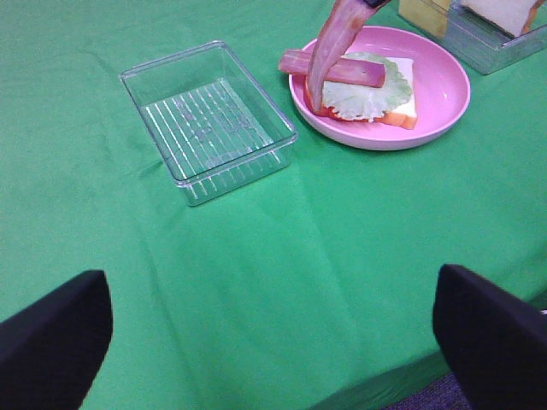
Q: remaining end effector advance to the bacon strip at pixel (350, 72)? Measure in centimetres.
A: Approximately 41.5 centimetres
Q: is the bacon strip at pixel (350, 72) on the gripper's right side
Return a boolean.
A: True
